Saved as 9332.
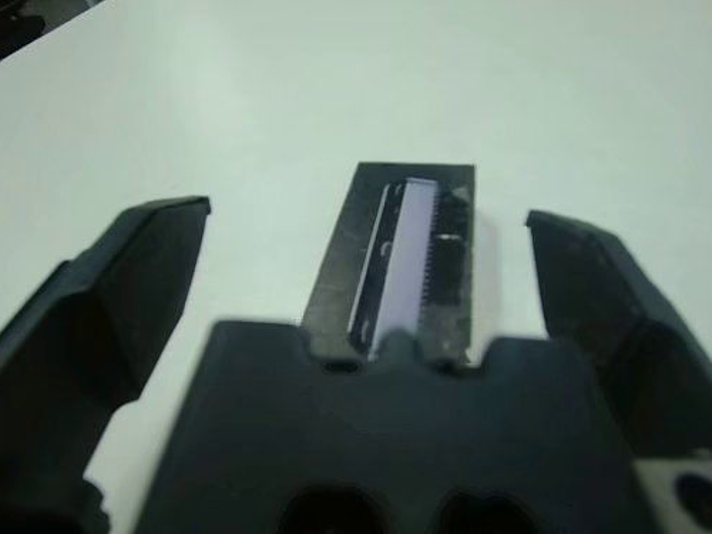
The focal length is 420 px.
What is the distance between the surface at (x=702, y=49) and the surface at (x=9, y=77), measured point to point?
27.1 inches
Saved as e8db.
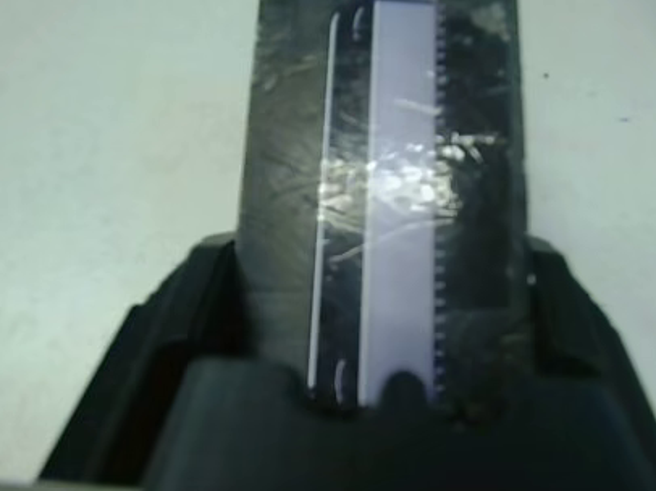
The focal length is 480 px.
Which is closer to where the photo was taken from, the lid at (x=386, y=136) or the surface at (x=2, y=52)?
The lid at (x=386, y=136)
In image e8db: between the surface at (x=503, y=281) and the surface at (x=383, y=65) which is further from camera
The surface at (x=383, y=65)
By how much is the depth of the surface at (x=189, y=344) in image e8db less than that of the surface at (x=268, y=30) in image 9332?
14.8 inches
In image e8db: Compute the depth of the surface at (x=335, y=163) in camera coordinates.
4.0 inches
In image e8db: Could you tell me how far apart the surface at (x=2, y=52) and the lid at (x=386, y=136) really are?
4.7 inches
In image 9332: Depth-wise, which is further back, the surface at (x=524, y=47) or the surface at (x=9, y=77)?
The surface at (x=9, y=77)
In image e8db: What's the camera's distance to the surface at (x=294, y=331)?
3.5 inches
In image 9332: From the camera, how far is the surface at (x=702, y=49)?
11.2 inches
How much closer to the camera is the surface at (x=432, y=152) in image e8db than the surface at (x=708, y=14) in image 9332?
8.7 inches
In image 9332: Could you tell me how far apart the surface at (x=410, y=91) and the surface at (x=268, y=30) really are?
9.3 inches
